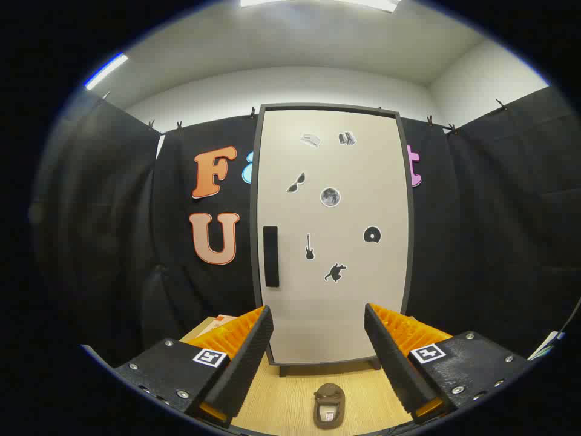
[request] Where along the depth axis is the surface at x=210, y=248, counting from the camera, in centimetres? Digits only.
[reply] 102.8
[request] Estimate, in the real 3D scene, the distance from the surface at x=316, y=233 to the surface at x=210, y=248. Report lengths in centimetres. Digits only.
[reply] 81.5
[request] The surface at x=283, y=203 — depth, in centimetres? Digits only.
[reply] 41.4
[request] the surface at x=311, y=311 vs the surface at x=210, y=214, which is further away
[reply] surface at x=210, y=214
